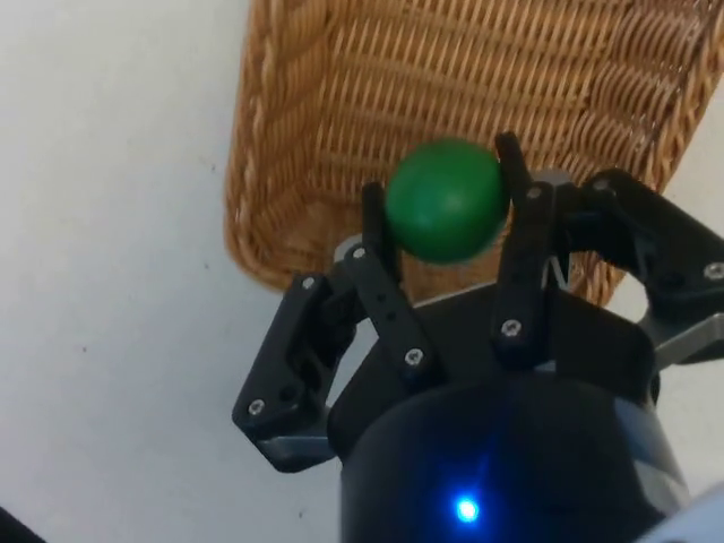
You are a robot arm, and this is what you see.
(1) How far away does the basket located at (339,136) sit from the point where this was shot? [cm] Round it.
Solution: The basket located at (339,136) has a depth from the camera of 35cm.
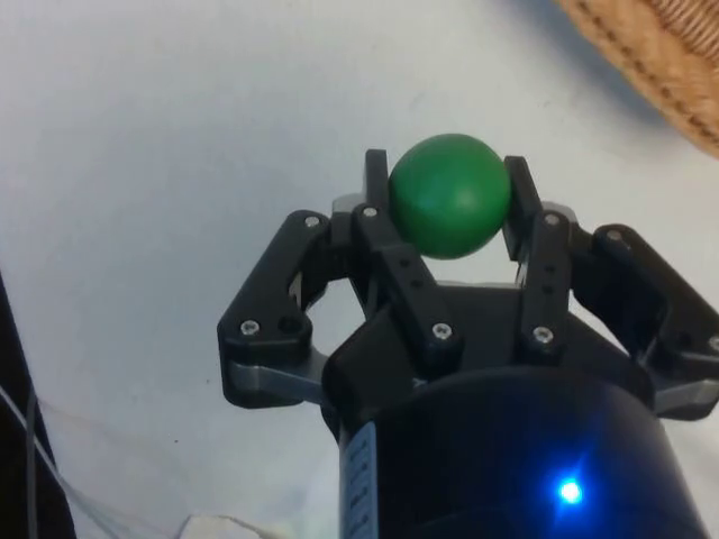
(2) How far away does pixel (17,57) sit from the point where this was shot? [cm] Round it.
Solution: Pixel (17,57) has a depth from the camera of 43cm.
